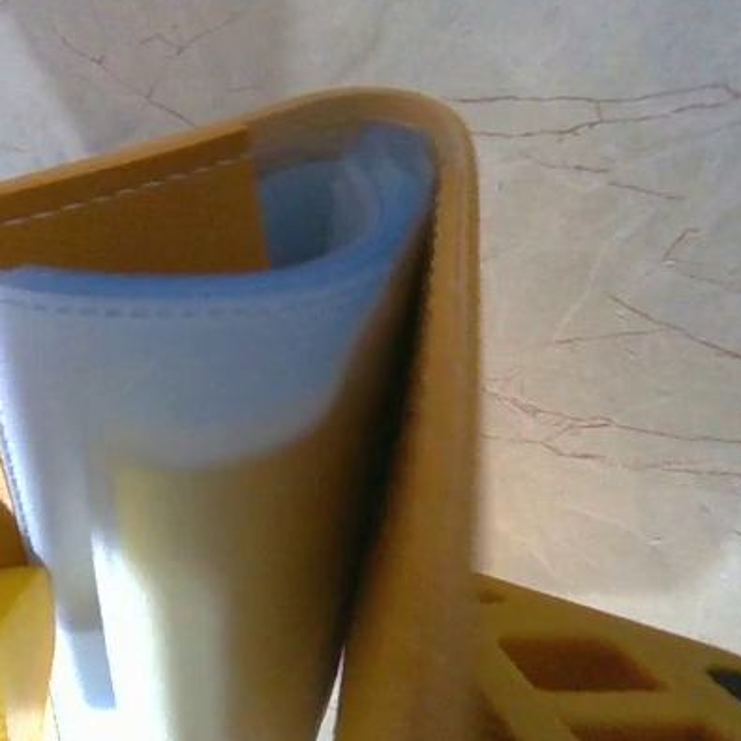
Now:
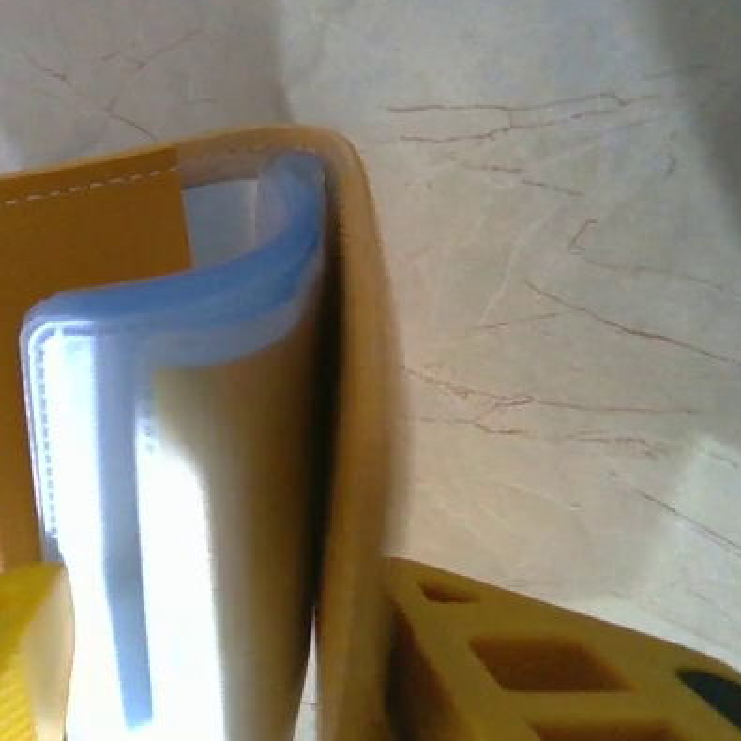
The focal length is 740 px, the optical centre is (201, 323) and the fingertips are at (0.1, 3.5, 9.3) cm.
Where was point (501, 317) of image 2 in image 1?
[579, 332]
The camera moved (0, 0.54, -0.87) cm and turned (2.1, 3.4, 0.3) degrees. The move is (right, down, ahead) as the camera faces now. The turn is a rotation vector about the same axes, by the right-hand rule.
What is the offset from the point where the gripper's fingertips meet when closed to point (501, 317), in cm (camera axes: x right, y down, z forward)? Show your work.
Same point in image 1: (579, 332)
Lens distortion: small
Without the rotation = (579, 332) rotated by (-2.1, -3.4, -0.3) degrees = (526, 357)
Shift in y = 357 − 317 = 40 px
Pixels from centre = 357 − 323 = 34 px
Depth = (focal length × move down − pixels from centre × move ahead) / shift = (740 × 0.54 − 34 × (-0.87)) / 40 = (399.6 − (-29.58)) / 40 = 429.18 / 40 = 10.7 cm
Right of the camera = (x − centre x) × depth / focal length = (501 − 201) × 10.7 / 740 = 4.3 cm
Down from the camera = (y − centre y) × depth / focal length = (317 − 323) × 10.7 / 740 = -0.1 cm
From the fingertips = (right, down, depth) − fingertips = (4.3, -0.1, 10.7) − (0.1, 3.5, 9.3) = (4.2, -3.6, 1.4) cm
Between the fingers? no
